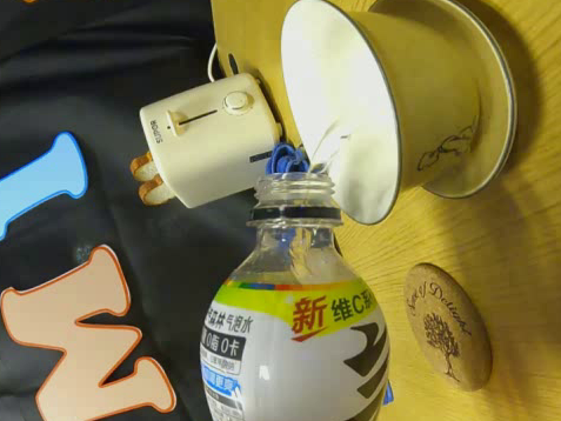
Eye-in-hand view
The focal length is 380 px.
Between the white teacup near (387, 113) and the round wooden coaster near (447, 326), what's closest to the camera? Looks like the white teacup.
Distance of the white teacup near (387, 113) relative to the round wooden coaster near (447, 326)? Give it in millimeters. About 170 mm apart.
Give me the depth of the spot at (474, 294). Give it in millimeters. 177 mm or so.
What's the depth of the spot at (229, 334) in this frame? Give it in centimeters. The camera is 9.4 cm from the spot at (229, 334).
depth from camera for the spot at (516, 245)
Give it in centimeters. It's about 13.3 cm away.
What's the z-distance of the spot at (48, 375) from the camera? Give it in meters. That's 0.614 m.
